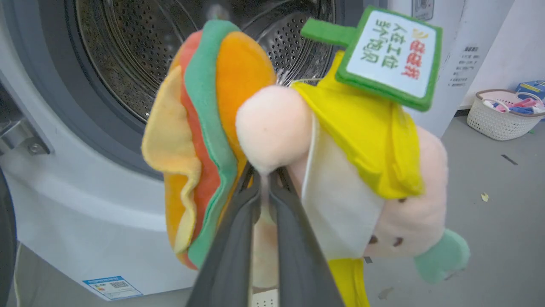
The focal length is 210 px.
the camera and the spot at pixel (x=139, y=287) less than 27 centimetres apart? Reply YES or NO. NO
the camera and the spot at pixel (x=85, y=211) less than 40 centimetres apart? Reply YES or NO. YES
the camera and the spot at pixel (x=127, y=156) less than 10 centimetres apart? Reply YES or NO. NO
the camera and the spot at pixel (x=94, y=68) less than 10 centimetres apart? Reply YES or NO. NO
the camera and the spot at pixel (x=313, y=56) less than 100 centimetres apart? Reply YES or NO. YES
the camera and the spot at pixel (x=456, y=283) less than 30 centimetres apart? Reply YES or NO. NO
